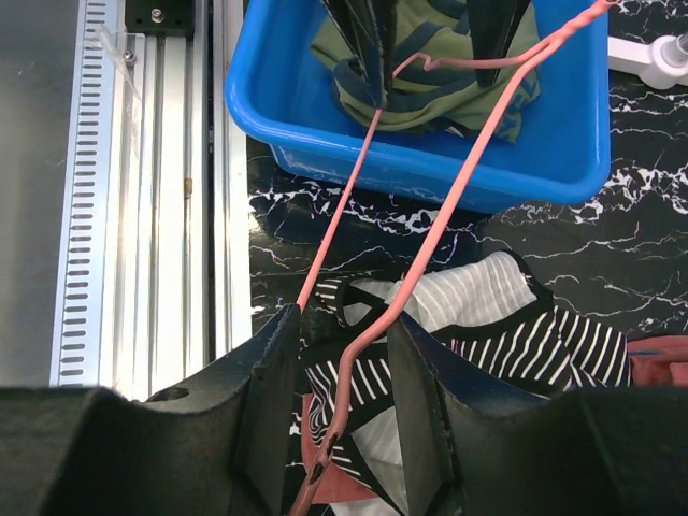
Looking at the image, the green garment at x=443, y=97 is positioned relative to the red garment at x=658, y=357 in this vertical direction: up.
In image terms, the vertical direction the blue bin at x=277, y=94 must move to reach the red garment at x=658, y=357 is down.
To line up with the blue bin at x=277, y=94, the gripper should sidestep left.
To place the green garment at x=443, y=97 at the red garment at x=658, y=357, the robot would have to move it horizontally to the right in the image.
